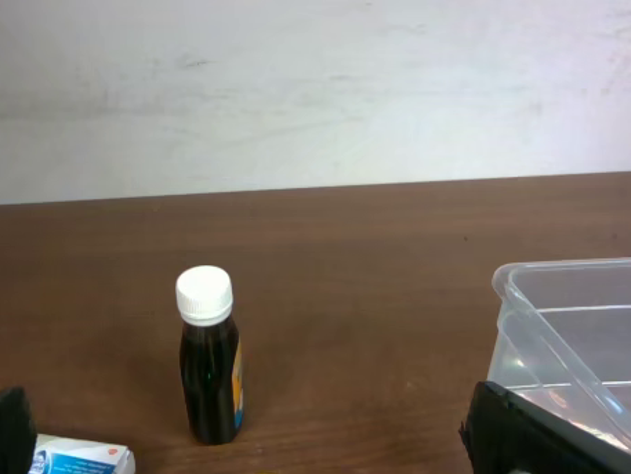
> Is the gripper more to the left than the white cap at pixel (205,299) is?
No
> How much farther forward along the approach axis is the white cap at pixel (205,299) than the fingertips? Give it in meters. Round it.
Approx. 0.13 meters.
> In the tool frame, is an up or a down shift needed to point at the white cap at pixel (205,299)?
Down.
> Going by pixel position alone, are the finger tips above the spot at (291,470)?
Yes.
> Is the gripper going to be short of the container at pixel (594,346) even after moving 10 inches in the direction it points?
No
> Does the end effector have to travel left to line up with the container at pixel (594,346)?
No
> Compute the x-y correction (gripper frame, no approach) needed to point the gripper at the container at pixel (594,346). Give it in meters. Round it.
Right: 0.23 meters, down: 0.12 meters.
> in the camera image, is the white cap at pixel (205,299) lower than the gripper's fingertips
No.
